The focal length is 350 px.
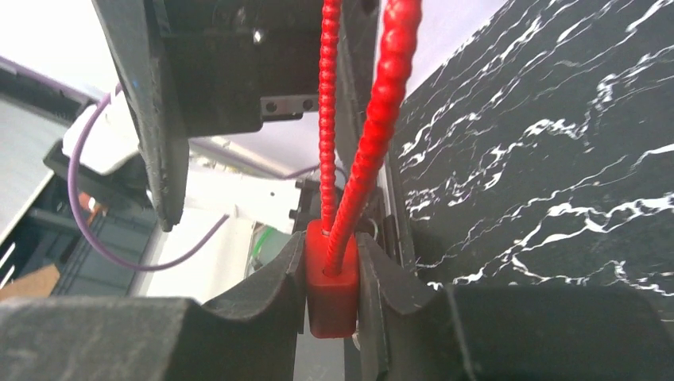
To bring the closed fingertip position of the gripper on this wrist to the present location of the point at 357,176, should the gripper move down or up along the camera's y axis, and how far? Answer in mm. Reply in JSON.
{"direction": "up", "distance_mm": 23}

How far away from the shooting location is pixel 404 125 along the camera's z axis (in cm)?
61.2

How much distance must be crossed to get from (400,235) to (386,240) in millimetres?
28

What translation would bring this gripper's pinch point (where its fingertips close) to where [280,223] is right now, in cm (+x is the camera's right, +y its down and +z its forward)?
(-7.6, 2.1, 31.8)

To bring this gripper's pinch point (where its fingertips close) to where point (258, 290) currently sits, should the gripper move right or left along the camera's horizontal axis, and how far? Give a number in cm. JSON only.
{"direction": "left", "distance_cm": 1.7}

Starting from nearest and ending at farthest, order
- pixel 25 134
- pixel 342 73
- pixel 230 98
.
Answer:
pixel 342 73 < pixel 230 98 < pixel 25 134

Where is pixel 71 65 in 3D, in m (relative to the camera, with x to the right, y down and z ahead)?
(-0.513, -0.248, 0.655)

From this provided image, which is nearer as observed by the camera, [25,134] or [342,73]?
[342,73]

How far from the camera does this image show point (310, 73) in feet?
0.58

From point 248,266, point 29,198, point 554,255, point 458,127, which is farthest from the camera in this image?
point 29,198

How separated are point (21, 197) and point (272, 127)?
7.838ft

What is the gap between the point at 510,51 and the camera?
1.528 feet

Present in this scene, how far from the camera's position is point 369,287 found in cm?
9.4

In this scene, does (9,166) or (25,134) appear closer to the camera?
(9,166)

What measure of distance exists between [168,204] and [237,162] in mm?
708

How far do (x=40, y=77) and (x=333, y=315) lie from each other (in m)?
0.80

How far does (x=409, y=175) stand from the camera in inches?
21.39

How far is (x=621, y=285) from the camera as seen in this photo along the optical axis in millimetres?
266

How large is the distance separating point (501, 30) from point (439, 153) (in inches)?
7.88

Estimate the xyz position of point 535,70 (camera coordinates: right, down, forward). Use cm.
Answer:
(24.3, -15.2, 41.9)

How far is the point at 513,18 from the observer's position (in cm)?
48.8

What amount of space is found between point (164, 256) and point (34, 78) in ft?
5.77

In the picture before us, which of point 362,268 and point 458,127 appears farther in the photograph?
point 458,127

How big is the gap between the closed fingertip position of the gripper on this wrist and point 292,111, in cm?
7.7

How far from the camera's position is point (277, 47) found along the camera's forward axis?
0.16 metres

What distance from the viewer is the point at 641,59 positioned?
12.63 inches

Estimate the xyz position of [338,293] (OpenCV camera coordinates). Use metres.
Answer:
(0.000, 0.032, 0.111)
